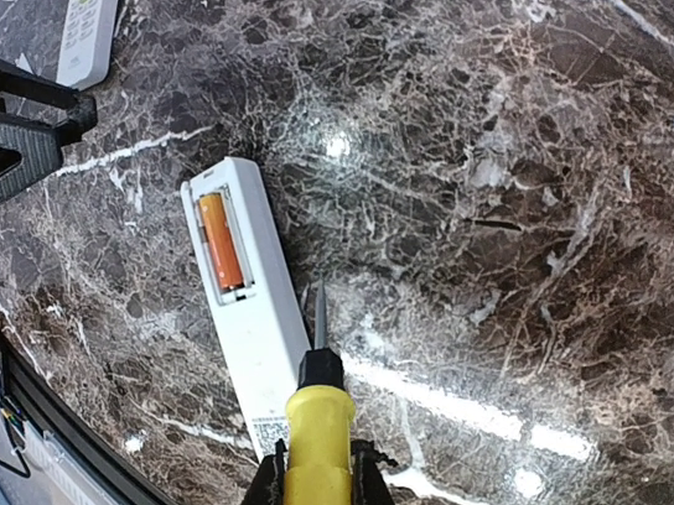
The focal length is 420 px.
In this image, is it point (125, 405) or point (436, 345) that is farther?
point (125, 405)

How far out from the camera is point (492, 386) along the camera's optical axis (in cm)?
15.1

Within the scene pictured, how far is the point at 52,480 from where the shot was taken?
335mm

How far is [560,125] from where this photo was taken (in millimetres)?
135

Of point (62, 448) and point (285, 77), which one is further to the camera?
point (62, 448)

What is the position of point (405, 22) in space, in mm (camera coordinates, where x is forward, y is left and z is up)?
(157, -29, 95)

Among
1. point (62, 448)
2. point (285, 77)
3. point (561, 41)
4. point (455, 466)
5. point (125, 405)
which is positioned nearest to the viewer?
point (561, 41)

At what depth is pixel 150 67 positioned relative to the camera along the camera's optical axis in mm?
225

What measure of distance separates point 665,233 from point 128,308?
0.281 metres

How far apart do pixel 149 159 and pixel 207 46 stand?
7.3 cm

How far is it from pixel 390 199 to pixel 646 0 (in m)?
0.135

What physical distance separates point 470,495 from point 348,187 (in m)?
0.142

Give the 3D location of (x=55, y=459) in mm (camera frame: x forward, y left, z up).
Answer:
(314, 272, -202)

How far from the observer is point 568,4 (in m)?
0.128

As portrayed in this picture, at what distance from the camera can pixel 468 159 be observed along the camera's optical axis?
151mm

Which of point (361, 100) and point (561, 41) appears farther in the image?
point (361, 100)

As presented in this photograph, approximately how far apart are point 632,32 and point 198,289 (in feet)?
0.756

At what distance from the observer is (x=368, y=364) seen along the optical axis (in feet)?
0.570

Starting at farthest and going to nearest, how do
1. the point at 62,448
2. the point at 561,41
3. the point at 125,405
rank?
1. the point at 62,448
2. the point at 125,405
3. the point at 561,41

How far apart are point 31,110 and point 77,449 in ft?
1.027

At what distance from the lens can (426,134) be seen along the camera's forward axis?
0.157 m

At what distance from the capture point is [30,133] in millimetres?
119

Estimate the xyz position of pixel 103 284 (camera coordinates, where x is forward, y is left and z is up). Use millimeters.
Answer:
(256, 157, -21)
